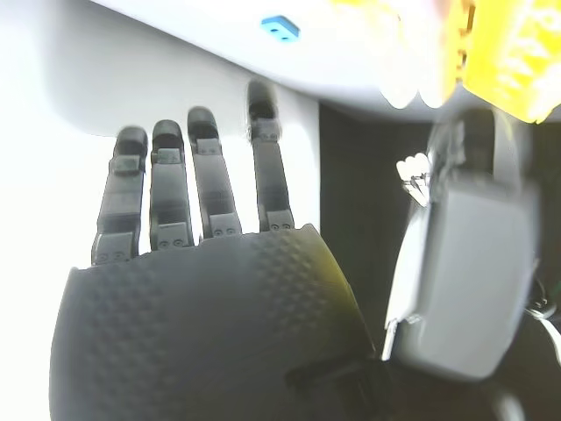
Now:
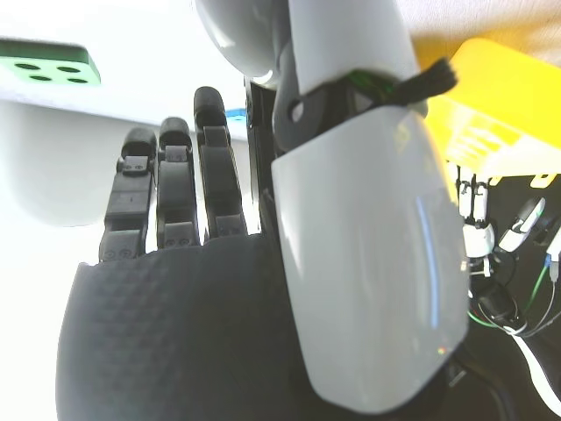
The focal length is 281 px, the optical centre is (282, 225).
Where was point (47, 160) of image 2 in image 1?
[94, 63]
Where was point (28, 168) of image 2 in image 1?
[75, 68]
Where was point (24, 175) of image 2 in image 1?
[70, 74]
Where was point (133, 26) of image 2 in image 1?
out of view
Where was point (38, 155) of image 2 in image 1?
[85, 56]
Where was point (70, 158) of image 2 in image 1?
[115, 66]
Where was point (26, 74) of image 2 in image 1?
out of view
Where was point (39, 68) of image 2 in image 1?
out of view
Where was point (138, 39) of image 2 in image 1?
out of view
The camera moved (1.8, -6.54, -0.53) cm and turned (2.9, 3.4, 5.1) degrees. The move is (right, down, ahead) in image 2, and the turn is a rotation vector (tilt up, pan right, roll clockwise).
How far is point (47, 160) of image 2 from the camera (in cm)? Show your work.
Match in image 1: (94, 63)
Lens distortion: too large to triangulate
Depth by eye ≈ 26.8 cm
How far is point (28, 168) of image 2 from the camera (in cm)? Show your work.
Match in image 1: (75, 68)
Lens distortion: too large to triangulate
Depth by eye ≈ 25.6 cm
